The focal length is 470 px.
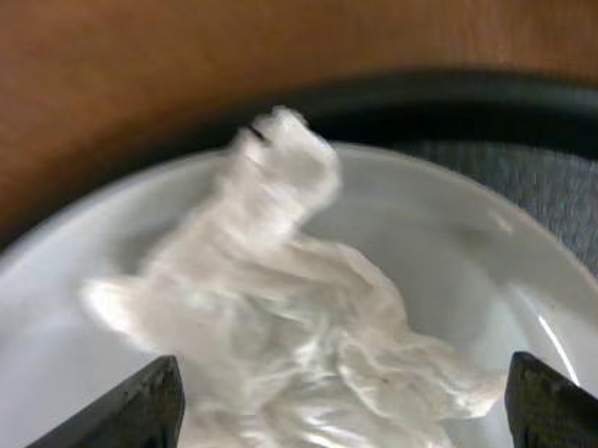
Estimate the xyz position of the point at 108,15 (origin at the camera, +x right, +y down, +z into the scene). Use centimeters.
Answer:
(-5.4, -6.0, 13.9)

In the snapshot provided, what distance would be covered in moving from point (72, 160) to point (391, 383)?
0.104 metres

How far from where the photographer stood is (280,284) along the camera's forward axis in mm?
110

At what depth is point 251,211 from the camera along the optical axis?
4.19 inches

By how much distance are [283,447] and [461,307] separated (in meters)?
0.062

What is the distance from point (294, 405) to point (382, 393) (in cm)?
2.1

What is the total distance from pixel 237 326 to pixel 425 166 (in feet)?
0.193

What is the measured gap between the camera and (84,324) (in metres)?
0.126

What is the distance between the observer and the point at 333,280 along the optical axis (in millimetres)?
110

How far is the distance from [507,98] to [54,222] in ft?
0.386

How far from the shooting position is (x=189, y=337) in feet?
0.367

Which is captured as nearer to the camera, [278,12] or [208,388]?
[208,388]

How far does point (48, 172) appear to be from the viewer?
135 millimetres

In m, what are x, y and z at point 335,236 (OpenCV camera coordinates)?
(0.010, 0.004, 0.130)

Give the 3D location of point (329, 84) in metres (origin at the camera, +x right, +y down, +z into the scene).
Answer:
(0.008, -0.036, 0.120)

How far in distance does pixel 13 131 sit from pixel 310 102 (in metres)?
0.082

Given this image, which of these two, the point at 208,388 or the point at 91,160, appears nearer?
the point at 208,388

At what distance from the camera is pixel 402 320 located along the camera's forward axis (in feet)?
0.371

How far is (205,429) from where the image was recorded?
0.114 metres

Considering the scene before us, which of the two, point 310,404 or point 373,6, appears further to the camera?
point 373,6

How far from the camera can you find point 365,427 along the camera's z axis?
0.363 ft
